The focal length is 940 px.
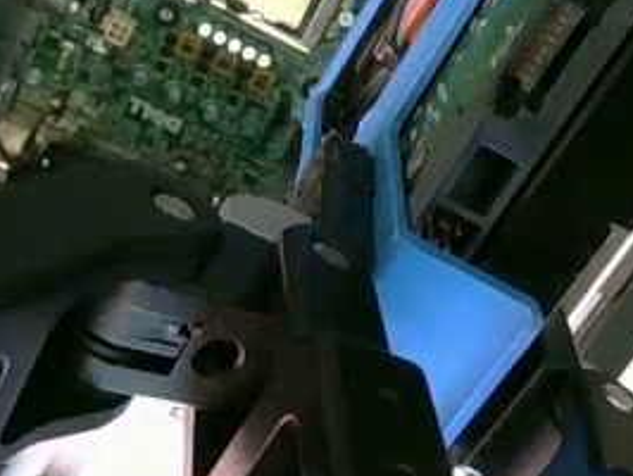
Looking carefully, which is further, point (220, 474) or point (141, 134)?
point (141, 134)

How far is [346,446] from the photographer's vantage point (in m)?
0.081

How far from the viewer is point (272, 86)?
446 millimetres

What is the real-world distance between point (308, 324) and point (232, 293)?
1.3 centimetres

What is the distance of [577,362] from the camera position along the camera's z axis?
13.0 centimetres

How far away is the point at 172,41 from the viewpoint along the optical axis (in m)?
0.439

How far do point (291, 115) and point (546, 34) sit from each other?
32.9 centimetres

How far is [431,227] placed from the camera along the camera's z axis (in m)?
0.138

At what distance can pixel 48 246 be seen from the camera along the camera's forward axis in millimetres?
94

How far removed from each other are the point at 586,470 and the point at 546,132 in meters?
0.047

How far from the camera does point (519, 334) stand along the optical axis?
0.420ft

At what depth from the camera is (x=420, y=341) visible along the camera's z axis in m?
0.129

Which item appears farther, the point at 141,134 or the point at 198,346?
the point at 141,134

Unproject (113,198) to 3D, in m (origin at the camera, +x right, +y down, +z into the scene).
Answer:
(-0.022, -0.004, 0.105)

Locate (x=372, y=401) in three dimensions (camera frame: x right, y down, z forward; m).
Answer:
(0.005, 0.015, 0.088)

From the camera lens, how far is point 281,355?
0.327ft

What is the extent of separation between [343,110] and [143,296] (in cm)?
11.6

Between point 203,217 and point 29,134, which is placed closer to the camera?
point 203,217

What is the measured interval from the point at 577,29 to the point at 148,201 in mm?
60

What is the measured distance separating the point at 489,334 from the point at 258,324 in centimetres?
3.8

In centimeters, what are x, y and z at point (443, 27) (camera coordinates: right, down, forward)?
(2.1, -3.5, 15.7)
